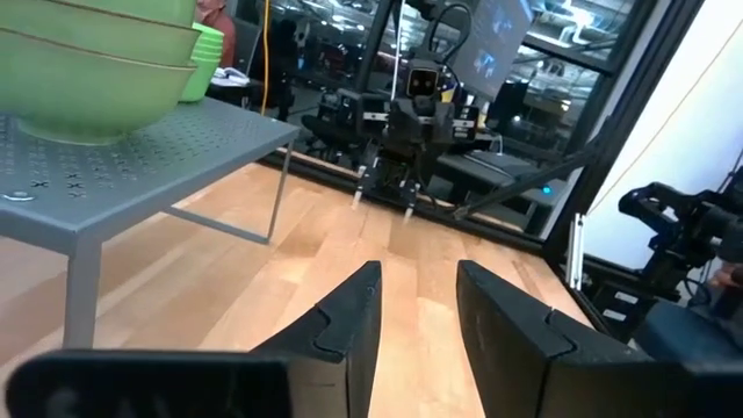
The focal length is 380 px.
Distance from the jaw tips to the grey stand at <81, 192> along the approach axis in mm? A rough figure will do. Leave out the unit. 58
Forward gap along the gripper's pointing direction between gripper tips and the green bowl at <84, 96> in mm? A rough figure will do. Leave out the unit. 94
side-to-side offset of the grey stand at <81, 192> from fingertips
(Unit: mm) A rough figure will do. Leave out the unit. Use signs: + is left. +138
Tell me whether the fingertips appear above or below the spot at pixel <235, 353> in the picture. above
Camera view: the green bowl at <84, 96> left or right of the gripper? left
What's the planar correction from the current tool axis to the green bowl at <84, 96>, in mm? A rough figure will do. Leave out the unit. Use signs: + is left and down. (+153, -47)
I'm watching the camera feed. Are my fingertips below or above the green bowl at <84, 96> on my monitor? below
